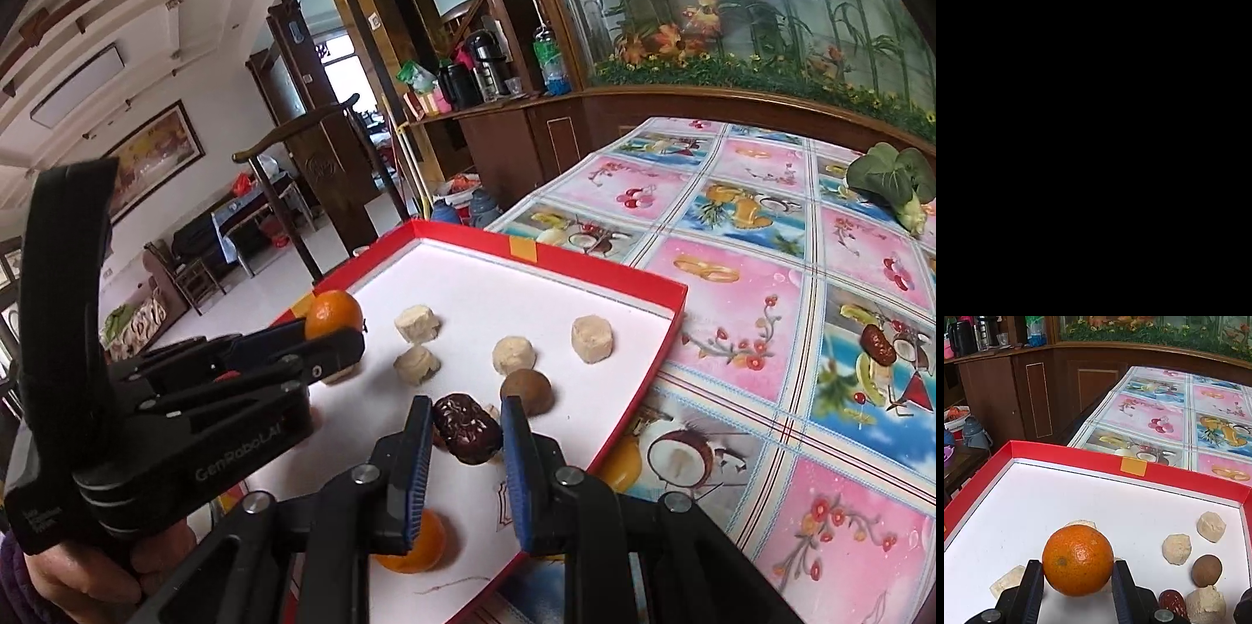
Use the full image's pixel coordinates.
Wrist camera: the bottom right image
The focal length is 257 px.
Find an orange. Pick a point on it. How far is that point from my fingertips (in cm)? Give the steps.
Where the fingertips would meet: pixel (1077, 567), depth ≈ 13.1 cm
Orange: pixel (1078, 560), depth ≈ 10.5 cm
Forward = object depth - fingertip depth = 10.5 - 13.1 = -2.6 cm
Right of the fingertips ≈ 0.1 cm
Down from the fingertips ≈ -1.0 cm
Straight-line distance = √(forward² + right² + down²) = √((-2.6)² + 0.1² + (-1.0)²) = 2.8 cm
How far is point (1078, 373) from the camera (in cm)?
127.0
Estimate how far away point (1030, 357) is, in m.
1.20
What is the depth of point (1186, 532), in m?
0.20
